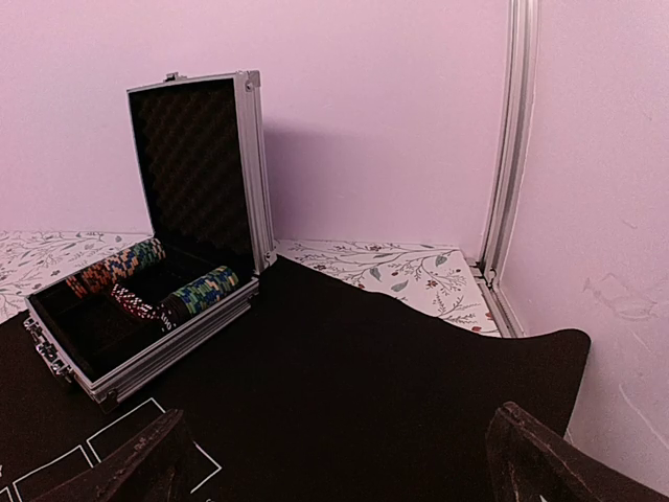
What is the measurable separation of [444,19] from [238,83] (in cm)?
28.0

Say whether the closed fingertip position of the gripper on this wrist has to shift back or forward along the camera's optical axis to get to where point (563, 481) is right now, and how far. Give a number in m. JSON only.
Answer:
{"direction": "back", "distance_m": 0.038}

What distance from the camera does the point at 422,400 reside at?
0.858 ft

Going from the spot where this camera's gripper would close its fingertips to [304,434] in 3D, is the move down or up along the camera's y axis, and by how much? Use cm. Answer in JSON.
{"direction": "down", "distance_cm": 8.3}

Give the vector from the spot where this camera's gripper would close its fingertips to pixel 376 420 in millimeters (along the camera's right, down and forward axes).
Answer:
(29, 77, 153)

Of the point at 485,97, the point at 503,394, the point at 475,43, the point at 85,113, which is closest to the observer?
the point at 503,394

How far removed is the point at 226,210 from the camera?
1.185ft

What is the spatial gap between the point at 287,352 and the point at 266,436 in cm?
9.1

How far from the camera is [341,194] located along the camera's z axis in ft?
1.60

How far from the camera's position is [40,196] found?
52.0 cm

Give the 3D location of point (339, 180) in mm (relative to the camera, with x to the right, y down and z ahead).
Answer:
(4, -92, 479)

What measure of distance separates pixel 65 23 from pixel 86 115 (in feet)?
0.55

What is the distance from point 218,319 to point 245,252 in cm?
7.9

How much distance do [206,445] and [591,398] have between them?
32.0 cm

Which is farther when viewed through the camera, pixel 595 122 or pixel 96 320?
pixel 96 320

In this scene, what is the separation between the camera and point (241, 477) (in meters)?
0.20

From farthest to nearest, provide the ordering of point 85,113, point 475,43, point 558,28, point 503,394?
1. point 85,113
2. point 475,43
3. point 558,28
4. point 503,394

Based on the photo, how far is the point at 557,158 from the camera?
333 millimetres

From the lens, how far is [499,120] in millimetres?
425

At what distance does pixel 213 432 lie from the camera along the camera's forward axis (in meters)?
0.23

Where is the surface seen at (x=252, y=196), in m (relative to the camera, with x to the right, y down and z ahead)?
(-0.080, -0.050, 0.330)

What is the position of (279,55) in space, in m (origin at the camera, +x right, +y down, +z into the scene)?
(-0.073, -0.247, 0.408)

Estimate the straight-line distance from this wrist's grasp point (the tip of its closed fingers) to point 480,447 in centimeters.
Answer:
18.4

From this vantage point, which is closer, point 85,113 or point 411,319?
point 411,319

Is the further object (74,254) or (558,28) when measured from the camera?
(74,254)

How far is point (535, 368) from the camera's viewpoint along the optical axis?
0.26 meters

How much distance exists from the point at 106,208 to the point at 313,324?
1.432 feet
